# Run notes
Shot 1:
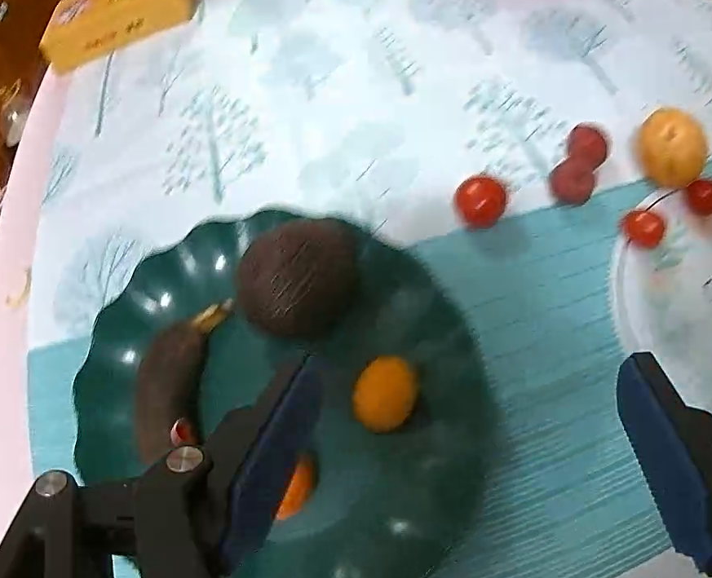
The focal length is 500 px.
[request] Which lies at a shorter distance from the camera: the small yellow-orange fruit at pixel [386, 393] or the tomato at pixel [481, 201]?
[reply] small yellow-orange fruit
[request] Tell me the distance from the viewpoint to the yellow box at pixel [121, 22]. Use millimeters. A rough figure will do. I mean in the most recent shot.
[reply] 440
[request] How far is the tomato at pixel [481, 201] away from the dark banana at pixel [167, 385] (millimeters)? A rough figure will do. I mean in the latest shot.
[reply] 210
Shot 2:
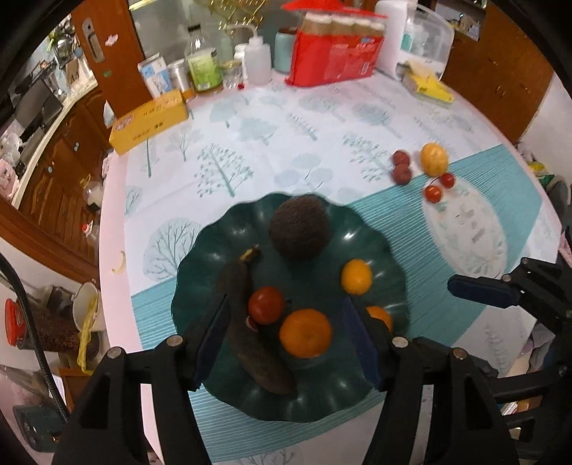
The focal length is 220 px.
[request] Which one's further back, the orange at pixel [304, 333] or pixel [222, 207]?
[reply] pixel [222, 207]
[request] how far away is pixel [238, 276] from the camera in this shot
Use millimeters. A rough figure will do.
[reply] 208
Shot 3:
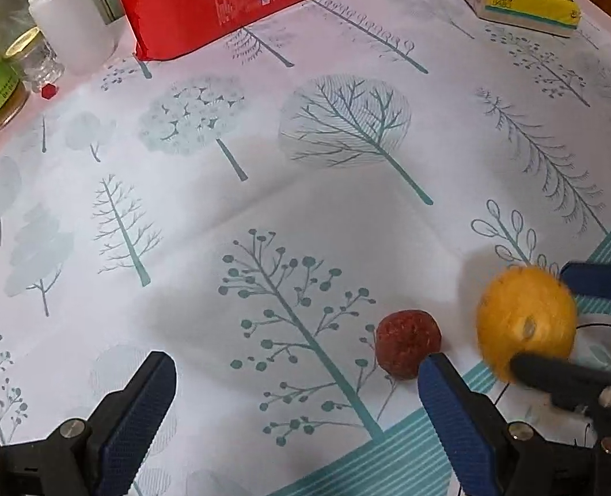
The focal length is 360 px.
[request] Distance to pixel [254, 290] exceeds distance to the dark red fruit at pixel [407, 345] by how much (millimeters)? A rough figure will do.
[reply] 41
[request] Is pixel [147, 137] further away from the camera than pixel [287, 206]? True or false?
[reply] true
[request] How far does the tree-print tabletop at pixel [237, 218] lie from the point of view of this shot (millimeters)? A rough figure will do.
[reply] 200
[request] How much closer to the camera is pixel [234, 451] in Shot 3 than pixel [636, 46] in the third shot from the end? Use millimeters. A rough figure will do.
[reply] 219
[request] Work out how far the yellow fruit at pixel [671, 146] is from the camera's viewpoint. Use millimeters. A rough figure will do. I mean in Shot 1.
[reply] 268
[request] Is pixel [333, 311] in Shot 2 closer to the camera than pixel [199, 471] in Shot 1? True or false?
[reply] false
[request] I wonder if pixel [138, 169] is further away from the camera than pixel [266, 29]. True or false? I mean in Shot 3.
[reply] false
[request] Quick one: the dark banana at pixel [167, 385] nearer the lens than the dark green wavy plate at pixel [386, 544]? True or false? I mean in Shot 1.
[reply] false
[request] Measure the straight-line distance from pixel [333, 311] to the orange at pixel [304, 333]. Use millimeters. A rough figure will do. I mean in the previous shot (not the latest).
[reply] 53
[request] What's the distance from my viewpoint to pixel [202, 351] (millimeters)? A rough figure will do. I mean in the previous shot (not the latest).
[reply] 74
